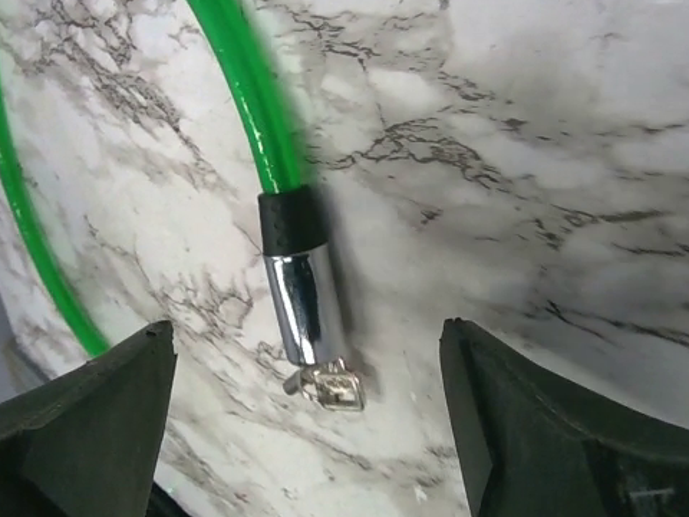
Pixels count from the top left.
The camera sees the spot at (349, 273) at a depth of 0.190 m.
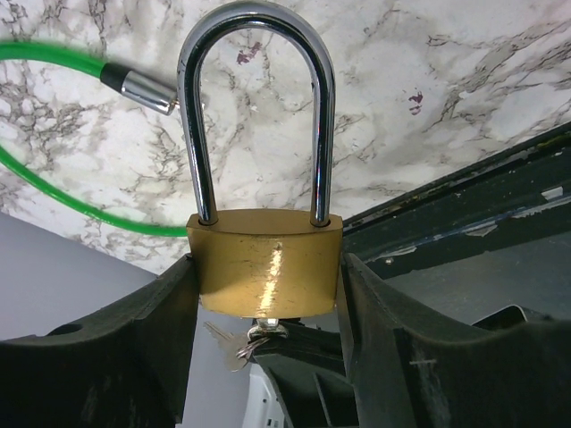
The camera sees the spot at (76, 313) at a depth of 0.629 m.
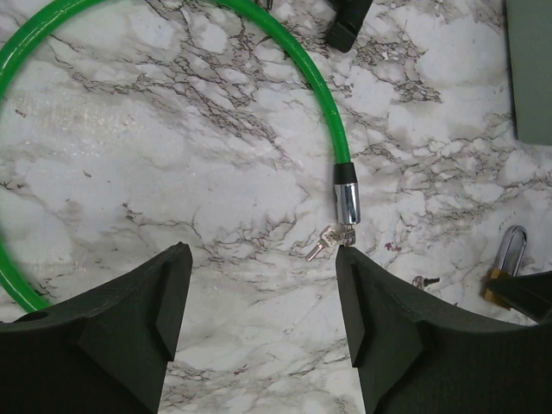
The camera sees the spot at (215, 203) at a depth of 0.283 m.
